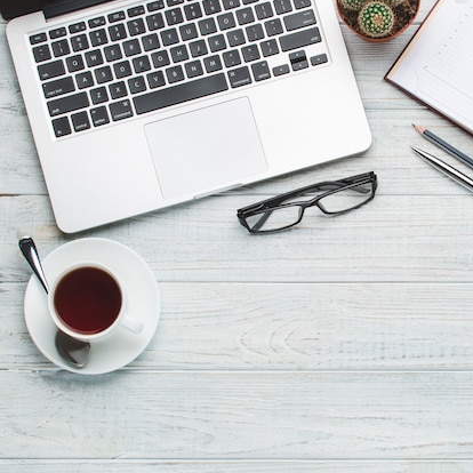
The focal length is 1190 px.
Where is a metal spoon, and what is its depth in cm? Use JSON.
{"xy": [61, 338], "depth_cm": 115.6}
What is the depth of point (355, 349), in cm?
117.5
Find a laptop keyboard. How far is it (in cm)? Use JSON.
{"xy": [178, 48], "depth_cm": 116.5}
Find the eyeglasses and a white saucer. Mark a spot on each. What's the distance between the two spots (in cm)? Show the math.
Eyeglasses: at (305, 199), depth ≈ 117.6 cm
White saucer: at (135, 309), depth ≈ 116.5 cm
Offset across the image ≈ 19.8 cm
Depth offset = 117.6 - 116.5 = 1.1 cm
Straight-line distance = √(offset across the image² + depth offset²) = √(19.8² + 1.1²) = 19.8 cm
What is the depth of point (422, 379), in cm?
117.5
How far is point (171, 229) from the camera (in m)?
1.182
